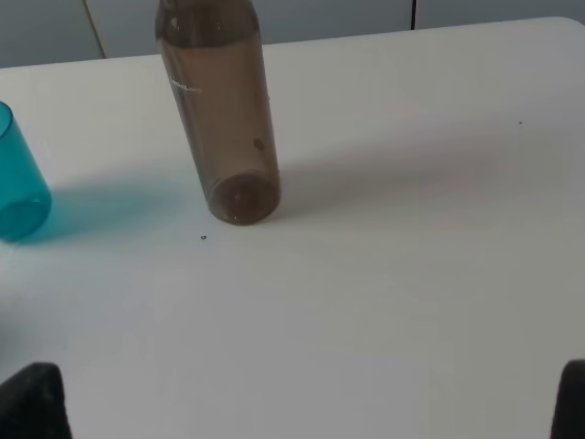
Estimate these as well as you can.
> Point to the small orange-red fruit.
not in view
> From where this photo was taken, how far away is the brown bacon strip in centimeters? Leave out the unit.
not in this picture
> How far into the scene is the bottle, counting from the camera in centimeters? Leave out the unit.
40.0
